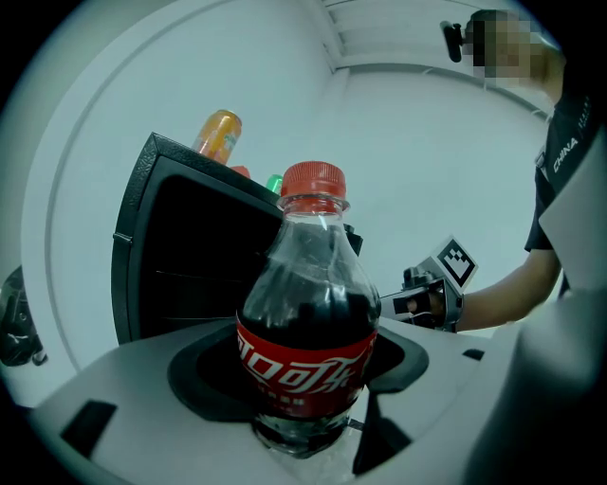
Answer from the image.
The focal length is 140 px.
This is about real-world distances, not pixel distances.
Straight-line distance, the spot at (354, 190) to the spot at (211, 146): 67.4cm.
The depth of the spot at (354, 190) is 70.1cm.
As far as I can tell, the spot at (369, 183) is 67.1cm from the camera.
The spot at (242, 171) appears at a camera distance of 28.4cm.
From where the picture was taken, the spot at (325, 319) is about 5.2cm away.
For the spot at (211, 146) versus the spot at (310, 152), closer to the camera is the spot at (211, 146).
